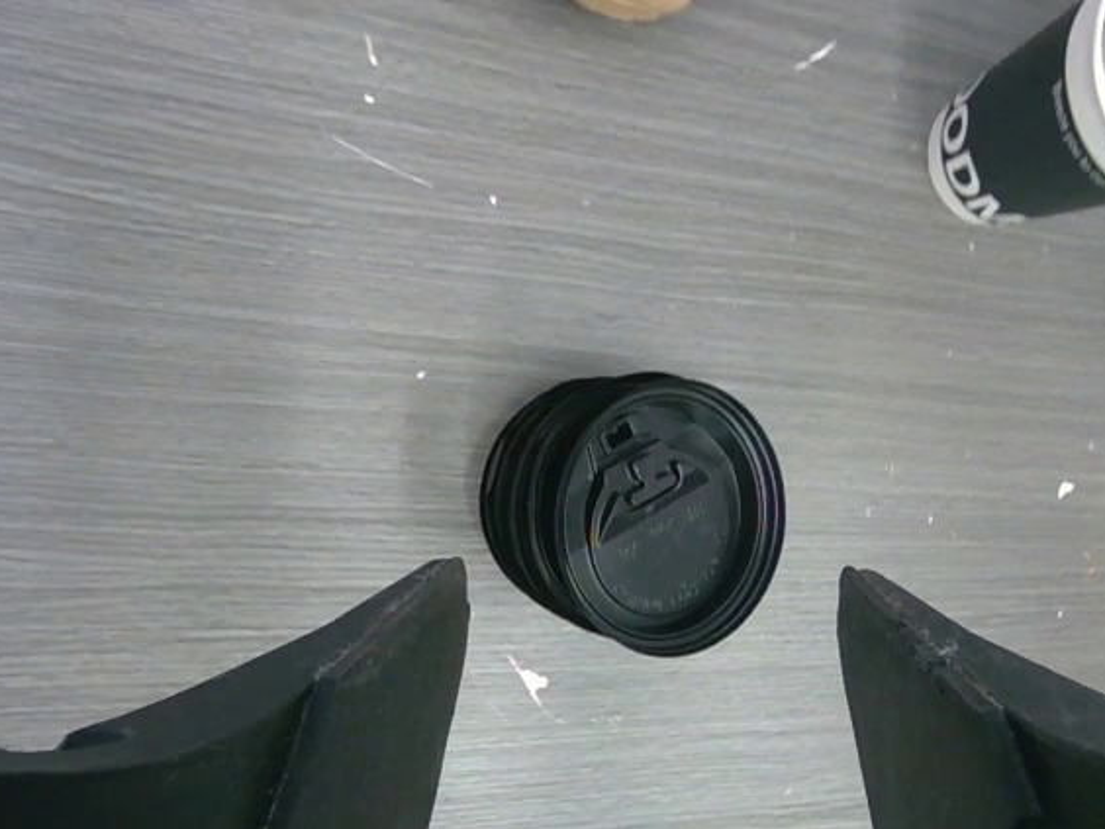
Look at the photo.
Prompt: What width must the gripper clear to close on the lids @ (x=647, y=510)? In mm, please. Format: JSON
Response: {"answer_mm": 109}

